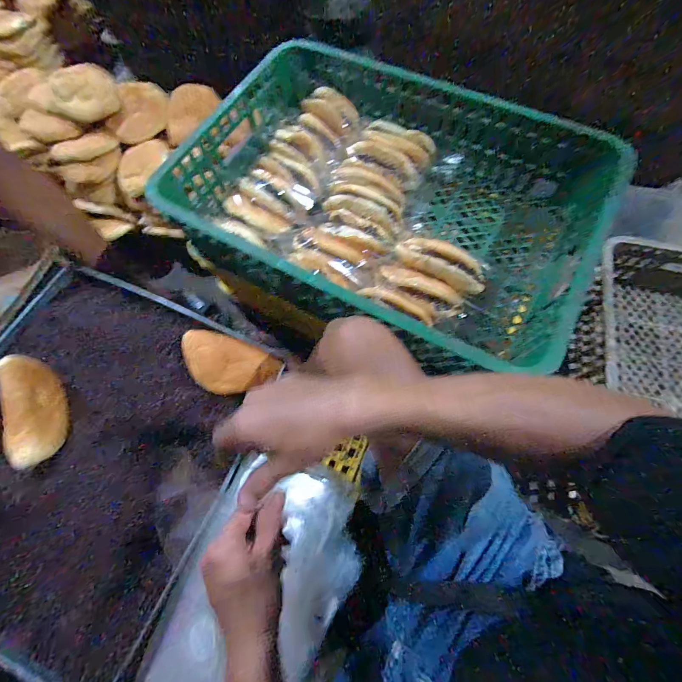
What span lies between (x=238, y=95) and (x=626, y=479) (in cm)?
72.6

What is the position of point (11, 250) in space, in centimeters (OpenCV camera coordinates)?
(-60.4, -16.5, 62.0)

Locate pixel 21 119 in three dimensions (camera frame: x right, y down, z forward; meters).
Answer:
(-0.719, -0.498, 0.761)

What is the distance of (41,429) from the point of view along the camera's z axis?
45.2 cm

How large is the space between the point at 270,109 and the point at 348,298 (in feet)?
1.450

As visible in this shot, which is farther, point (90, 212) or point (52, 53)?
point (52, 53)

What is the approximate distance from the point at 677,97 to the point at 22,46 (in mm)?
1584

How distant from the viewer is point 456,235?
0.640 metres

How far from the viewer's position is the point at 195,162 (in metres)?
0.557

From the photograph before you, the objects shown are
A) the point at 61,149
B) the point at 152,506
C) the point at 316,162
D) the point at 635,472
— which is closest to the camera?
the point at 635,472

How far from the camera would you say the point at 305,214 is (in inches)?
22.50

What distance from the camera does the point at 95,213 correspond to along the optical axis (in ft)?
2.576

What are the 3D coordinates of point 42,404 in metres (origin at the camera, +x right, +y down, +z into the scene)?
(-0.405, 0.086, 0.459)

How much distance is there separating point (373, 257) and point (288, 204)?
19.1cm

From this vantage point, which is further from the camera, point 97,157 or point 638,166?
point 97,157

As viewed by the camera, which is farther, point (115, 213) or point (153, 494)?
point (115, 213)

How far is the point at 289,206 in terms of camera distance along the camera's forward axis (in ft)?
1.916

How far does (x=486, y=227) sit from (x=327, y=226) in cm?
29.2

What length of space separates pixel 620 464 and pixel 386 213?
0.431 m

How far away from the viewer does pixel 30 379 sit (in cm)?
45.2

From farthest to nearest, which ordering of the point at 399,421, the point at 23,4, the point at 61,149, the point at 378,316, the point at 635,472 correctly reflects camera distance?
the point at 23,4 > the point at 61,149 > the point at 378,316 > the point at 399,421 > the point at 635,472

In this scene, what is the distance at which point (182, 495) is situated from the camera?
0.539 m

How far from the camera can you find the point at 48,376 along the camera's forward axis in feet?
1.560
